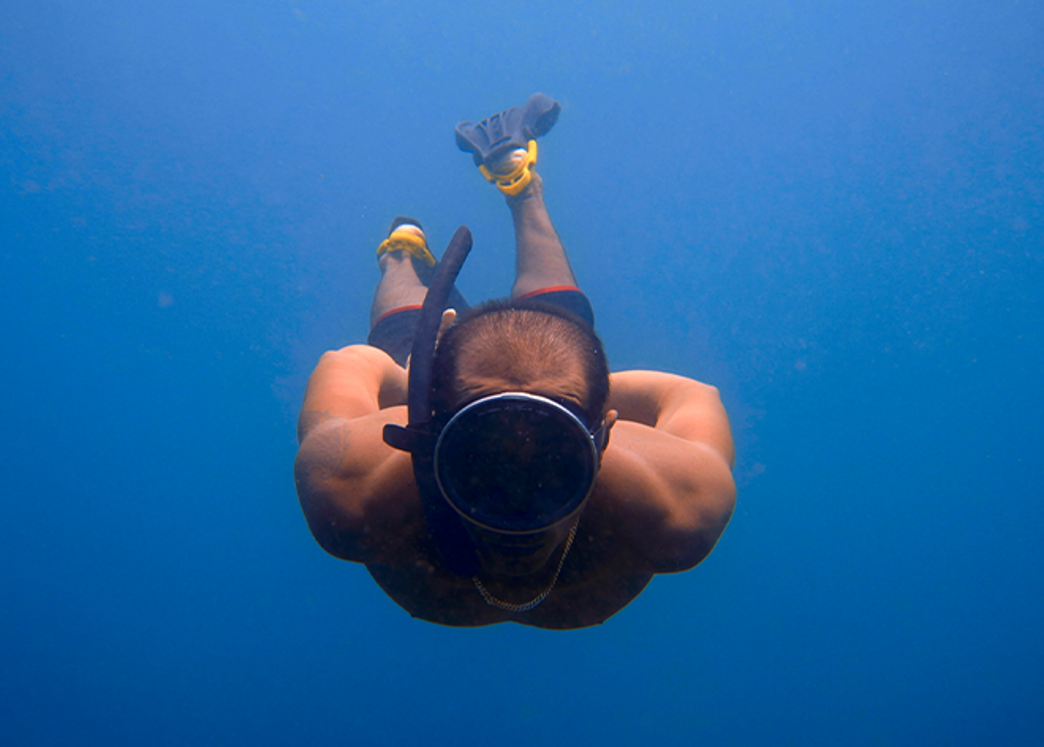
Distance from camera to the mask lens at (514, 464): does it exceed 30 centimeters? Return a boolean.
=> true
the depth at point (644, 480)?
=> roughly 70.2 centimeters
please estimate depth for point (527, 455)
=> roughly 53.6 centimeters
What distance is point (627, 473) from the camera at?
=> roughly 69.8 centimeters
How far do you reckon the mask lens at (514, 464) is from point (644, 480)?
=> roughly 22.4 centimeters
